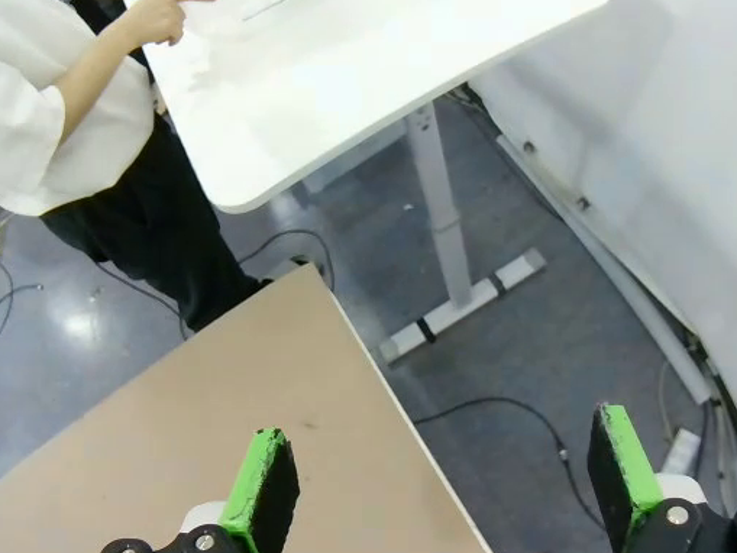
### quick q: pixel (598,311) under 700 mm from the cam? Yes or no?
no

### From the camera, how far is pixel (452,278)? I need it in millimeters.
~1124 mm

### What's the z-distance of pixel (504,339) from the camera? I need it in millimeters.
~1250 mm

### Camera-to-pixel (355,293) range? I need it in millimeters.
~1429 mm

